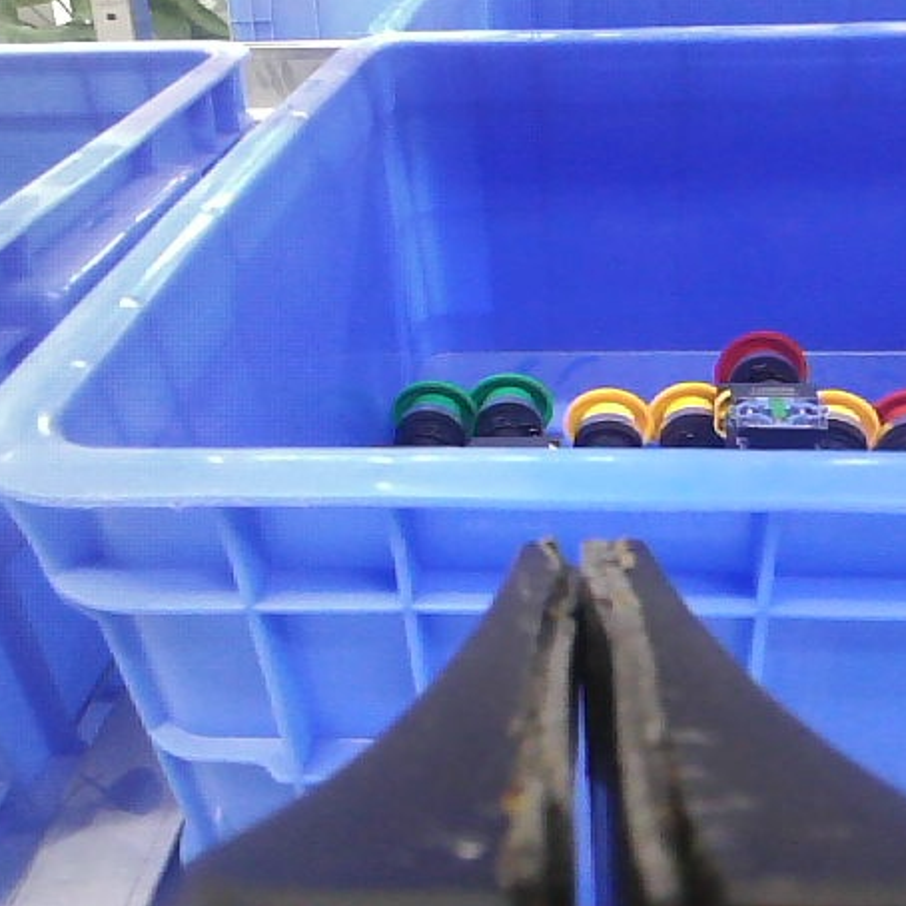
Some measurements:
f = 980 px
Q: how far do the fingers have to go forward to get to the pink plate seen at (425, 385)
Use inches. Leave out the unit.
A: No pink plate in this image
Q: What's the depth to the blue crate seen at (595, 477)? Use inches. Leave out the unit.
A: 6
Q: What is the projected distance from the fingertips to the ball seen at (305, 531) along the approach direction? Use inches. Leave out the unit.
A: No ball in view
